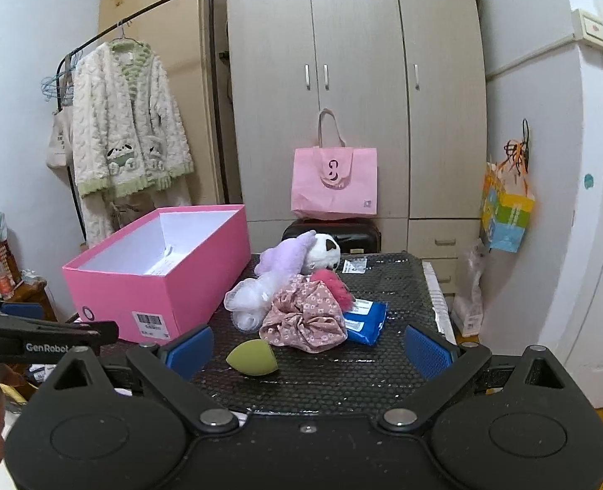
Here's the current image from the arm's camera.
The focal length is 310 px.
Say the depth of the desk @ <312, 379>. (in millimetres) Number only.
310

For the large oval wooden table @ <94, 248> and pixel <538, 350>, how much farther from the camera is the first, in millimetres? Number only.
no large oval wooden table in this image

